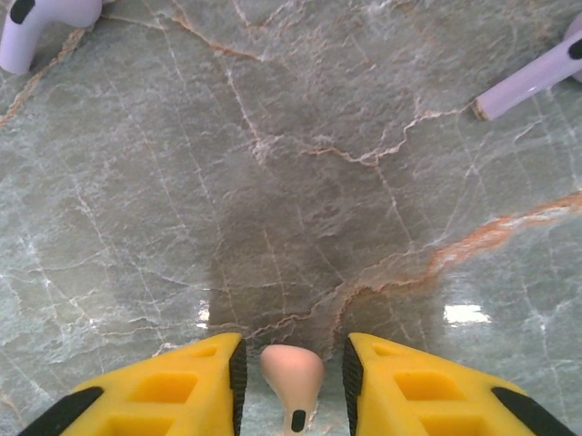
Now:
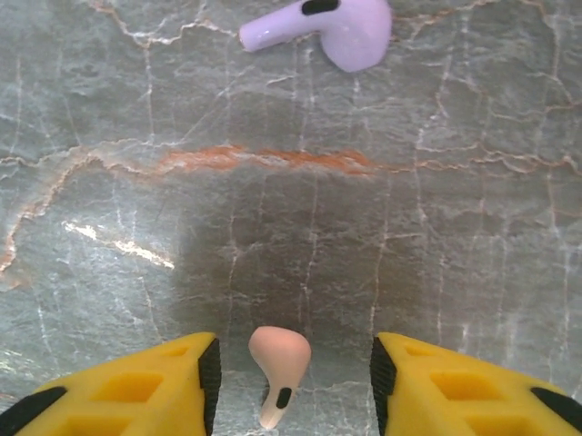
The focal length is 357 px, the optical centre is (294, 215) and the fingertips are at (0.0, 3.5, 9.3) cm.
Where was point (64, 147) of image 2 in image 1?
[329, 289]
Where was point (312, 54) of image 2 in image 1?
[553, 89]
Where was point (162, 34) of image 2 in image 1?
[386, 145]
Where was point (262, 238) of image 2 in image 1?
[567, 295]
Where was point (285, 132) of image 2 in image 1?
[553, 179]
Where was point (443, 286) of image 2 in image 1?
out of view
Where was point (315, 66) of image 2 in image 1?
[562, 99]
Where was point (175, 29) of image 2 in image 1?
[398, 134]
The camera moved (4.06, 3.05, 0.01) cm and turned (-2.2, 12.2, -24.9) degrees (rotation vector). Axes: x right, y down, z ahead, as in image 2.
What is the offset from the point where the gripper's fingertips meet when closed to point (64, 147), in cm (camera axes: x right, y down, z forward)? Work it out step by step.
Match in image 1: (329, 289)
Lens distortion: small
Corrected for the turn = (329, 289) rotated by (2.2, -12.2, 24.9) degrees = (223, 267)
Disparity in x = 223 − 64 = 159 px
Pixels from centre = 223 − 294 = -71 px
Depth = (focal length × move right − pixels from centre × move ahead) ÷ disparity = (357 × 4.06 − (-71) × 0.01) ÷ 159 = (1449.42 − (-0.71)) ÷ 159 = 1450.13 ÷ 159 = 9.1 cm
Right of the camera = (x − centre x) × depth ÷ focal length = (64 − 294) × 9.1 ÷ 357 = -5.9 cm
Down from the camera = (y − centre y) × depth ÷ focal length = (147 − 215) × 9.1 ÷ 357 = -1.7 cm
Offset = (right, down, depth) − fingertips = (-5.9, -1.7, 9.1) − (0.0, 3.5, 9.3) = (-5.9, -5.2, -0.2) cm
If I closed now, would that point be between the fingertips? no
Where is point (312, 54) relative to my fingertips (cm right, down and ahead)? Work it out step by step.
Match in image 1: (553, 89)
Lens distortion: small
Corrected for the turn = (553, 89) rotated by (2.2, -12.2, 24.9) degrees = (481, 183)
Disparity in x = 481 − 312 = 169 px
Pixels from centre = 481 − 294 = 187 px
Depth = (focal length × move right − pixels from centre × move ahead) ÷ disparity = (357 × 4.06 − 187 × 0.01) ÷ 169 = (1449.42 − 1.87) ÷ 169 = 1447.55 ÷ 169 = 8.6 cm
Right of the camera = (x − centre x) × depth ÷ focal length = (312 − 294) × 8.6 ÷ 357 = 0.4 cm
Down from the camera = (y − centre y) × depth ÷ focal length = (54 − 215) × 8.6 ÷ 357 = -3.9 cm
Offset = (right, down, depth) − fingertips = (0.4, -3.9, 8.6) − (0.0, 3.5, 9.3) = (0.4, -7.4, -0.7) cm
If I closed now, would that point be between the fingertips? no
